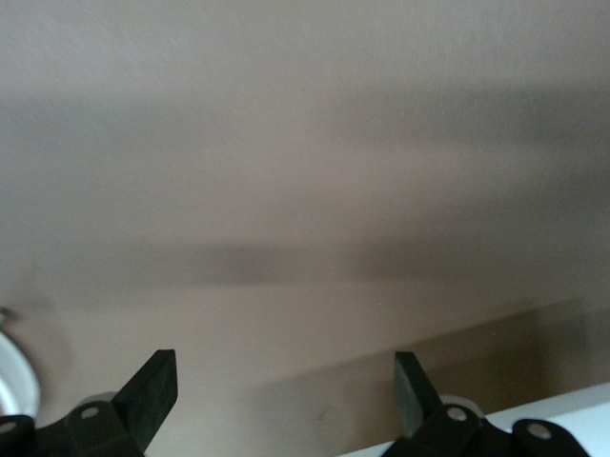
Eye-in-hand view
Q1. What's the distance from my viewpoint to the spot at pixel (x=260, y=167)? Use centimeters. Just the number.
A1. 24

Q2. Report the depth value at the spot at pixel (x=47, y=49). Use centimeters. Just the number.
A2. 21

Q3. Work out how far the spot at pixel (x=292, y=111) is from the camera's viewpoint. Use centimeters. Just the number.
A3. 22

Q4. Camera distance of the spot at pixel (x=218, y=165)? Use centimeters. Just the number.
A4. 24

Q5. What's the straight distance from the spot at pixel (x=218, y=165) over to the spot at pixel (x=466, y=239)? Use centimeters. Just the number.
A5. 18

